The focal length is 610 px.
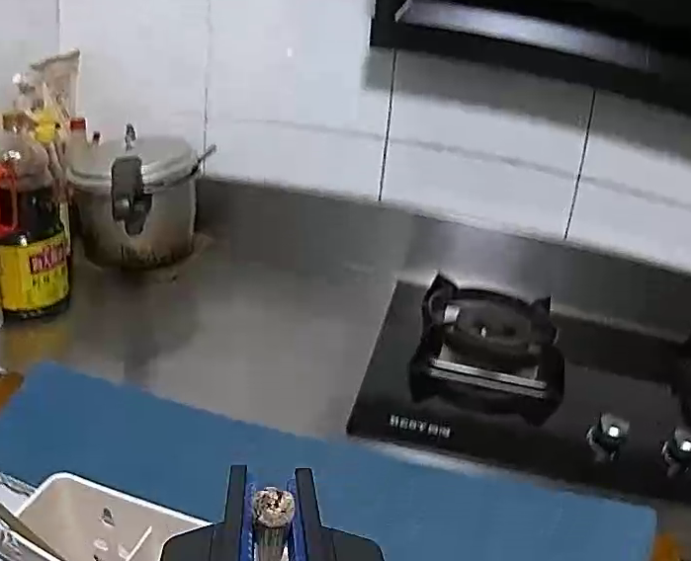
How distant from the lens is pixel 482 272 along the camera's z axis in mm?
1035

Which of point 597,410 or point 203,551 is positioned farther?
point 597,410

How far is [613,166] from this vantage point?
36.90 inches

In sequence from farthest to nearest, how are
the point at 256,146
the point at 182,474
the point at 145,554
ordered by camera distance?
1. the point at 256,146
2. the point at 182,474
3. the point at 145,554

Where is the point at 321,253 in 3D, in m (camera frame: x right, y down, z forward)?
(-0.042, -0.049, 1.089)

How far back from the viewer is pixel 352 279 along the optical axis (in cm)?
102.9

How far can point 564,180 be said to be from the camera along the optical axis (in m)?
0.967

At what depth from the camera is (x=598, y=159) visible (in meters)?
0.940

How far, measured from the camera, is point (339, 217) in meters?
1.058

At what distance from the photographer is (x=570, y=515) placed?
1.671 feet

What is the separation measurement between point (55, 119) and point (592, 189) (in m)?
0.933

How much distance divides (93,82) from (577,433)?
3.393 feet

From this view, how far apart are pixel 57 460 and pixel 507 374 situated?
0.552 metres

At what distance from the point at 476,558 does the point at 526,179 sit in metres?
0.675

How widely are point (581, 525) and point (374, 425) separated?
0.877 ft

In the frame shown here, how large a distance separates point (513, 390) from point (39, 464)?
57.2 centimetres

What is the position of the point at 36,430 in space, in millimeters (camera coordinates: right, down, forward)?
(-316, 152, 553)

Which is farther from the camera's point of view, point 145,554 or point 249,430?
point 249,430

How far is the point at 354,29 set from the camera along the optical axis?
945 mm

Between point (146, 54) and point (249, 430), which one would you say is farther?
point (146, 54)

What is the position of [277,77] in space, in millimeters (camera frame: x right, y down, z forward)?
(-110, -351, 1005)

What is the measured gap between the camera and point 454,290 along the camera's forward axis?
0.890 m

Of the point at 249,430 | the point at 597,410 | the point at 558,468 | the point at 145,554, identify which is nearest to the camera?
the point at 145,554
